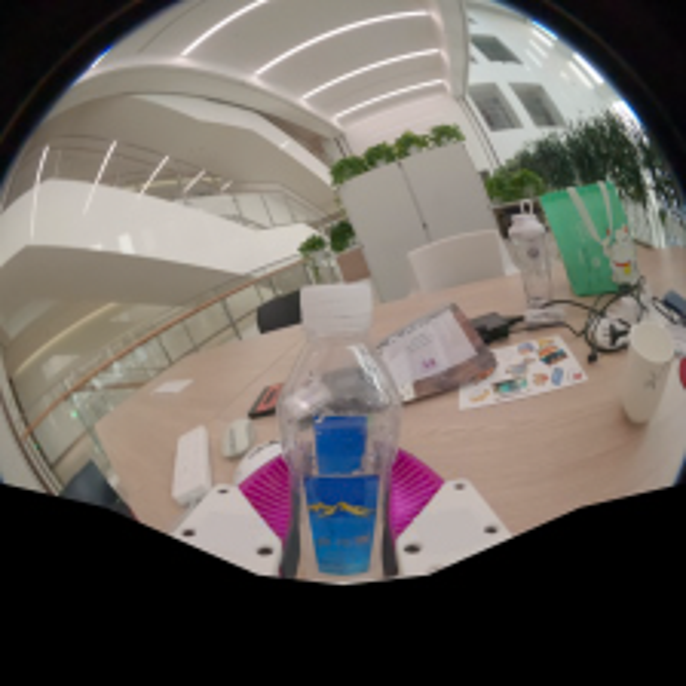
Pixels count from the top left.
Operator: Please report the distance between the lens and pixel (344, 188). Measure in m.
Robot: 2.645 m, roughly.
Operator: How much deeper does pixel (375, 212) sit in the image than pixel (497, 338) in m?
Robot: Pixel (375, 212) sits 2.223 m further back.
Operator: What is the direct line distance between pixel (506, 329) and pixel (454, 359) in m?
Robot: approx 0.144 m
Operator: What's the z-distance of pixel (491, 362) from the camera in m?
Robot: The camera is 0.372 m from pixel (491, 362).
